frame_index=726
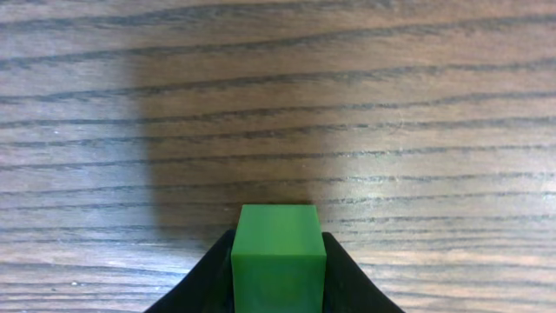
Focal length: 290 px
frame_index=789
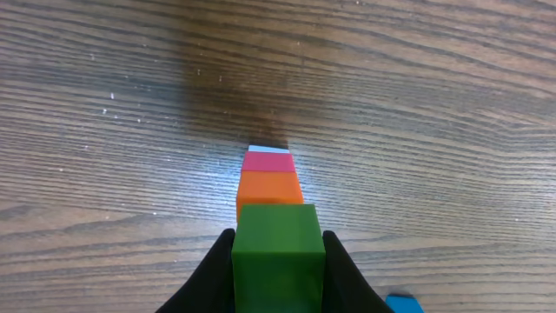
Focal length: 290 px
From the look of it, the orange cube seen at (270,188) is twelve centimetres from the camera.
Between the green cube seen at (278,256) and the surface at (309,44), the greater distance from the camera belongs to the surface at (309,44).
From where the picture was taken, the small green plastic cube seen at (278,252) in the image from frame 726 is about eight centimetres away.
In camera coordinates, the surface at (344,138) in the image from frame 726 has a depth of ten centimetres.
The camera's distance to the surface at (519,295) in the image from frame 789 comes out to twenty-three centimetres.
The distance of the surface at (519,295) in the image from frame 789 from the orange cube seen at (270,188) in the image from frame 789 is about twenty-five centimetres.
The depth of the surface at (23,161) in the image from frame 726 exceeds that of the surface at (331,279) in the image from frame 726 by two centimetres.
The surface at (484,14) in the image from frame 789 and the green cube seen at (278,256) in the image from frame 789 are nineteen centimetres apart.
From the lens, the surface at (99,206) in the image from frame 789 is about nineteen centimetres away.
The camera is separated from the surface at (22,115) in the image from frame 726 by nine centimetres.
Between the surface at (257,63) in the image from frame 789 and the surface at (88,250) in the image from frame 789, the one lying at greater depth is the surface at (88,250) in the image from frame 789.
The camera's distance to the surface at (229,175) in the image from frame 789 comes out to nineteen centimetres.
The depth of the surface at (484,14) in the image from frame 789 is sixteen centimetres.
